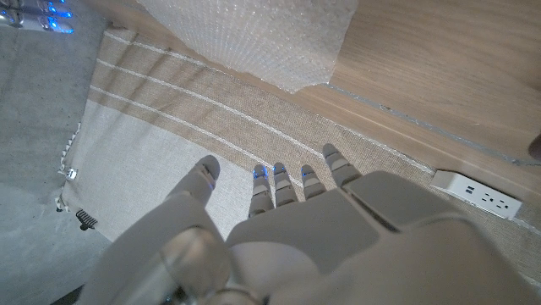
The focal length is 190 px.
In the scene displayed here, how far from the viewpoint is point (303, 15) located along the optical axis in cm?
18.4

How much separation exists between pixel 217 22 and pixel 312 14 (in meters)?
0.18

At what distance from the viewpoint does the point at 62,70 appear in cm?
74.9

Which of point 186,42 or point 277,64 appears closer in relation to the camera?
point 277,64

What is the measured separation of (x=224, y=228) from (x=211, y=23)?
59.5cm

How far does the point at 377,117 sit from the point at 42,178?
4.288ft

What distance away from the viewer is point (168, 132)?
748mm

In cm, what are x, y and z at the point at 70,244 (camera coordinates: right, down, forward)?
(-112.4, 45.9, 108.1)

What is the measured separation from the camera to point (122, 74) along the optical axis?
791 mm

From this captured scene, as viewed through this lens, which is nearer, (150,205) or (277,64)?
(277,64)

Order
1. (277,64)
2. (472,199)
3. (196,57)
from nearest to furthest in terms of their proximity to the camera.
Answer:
(277,64) < (472,199) < (196,57)

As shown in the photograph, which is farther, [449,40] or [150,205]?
[150,205]

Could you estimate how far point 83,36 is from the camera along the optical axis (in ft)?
2.50

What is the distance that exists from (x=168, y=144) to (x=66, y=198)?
63.0 centimetres

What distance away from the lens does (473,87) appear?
0.17 m

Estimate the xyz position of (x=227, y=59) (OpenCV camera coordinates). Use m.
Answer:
(-0.098, -0.228, 0.479)

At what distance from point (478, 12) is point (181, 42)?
0.63 meters

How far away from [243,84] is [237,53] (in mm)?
273

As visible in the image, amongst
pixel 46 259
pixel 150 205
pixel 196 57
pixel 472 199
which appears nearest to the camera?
pixel 472 199

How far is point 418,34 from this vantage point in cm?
14.5

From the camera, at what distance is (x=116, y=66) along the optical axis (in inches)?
31.41

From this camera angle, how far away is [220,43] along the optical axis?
0.38 metres

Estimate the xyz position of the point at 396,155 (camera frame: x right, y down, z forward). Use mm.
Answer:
(375, -5, 544)
